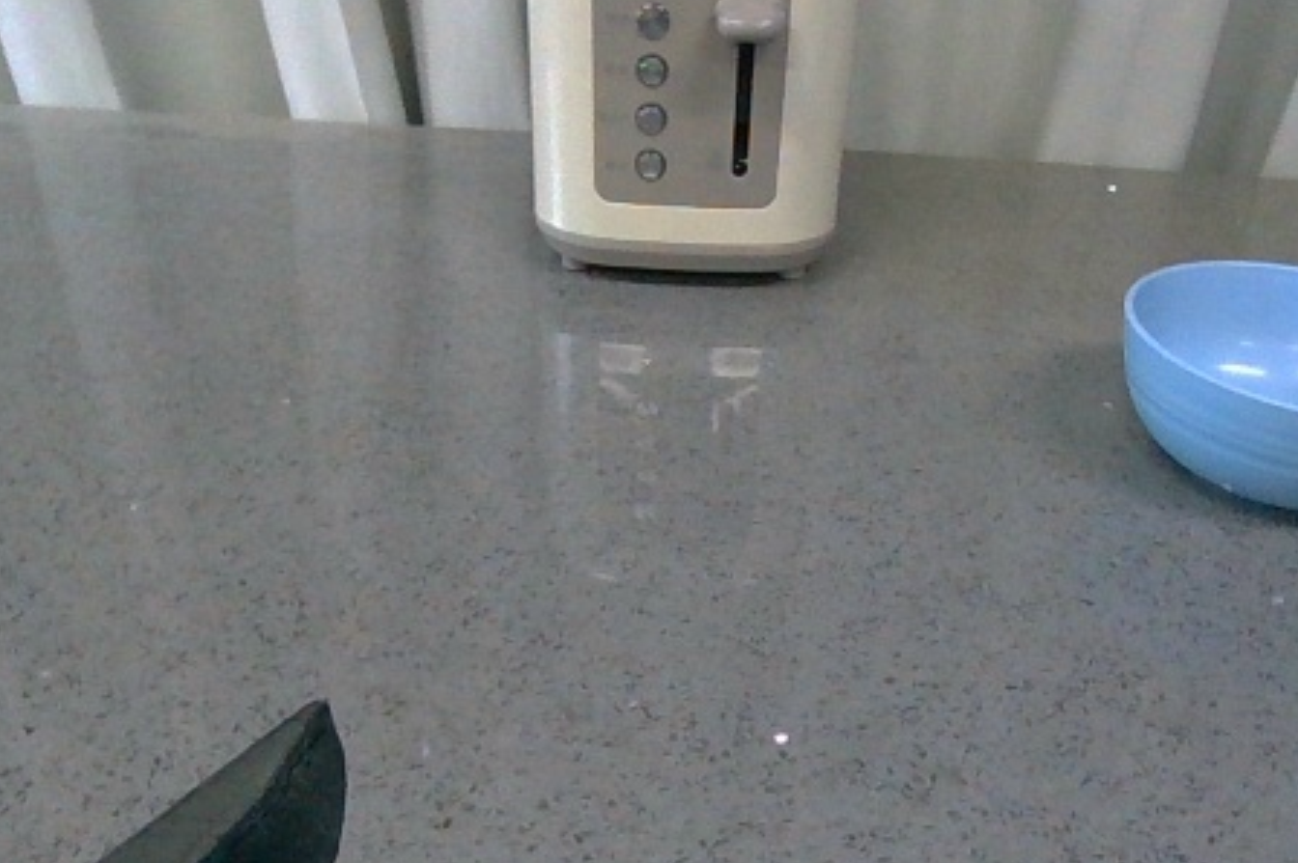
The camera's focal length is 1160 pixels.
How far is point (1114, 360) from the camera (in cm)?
51.4
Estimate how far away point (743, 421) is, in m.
0.46
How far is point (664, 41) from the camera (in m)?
0.50
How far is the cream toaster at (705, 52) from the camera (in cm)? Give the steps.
True size ≈ 14.3 cm
Endpoints: (530, 49), (849, 56)
Size in the image = sqrt((849 - 530)^2 + (56 - 49)^2) = 319 px
Distance = focal length * true size / size in the image = 1160 * 14.3 / 319 = 52.0 cm
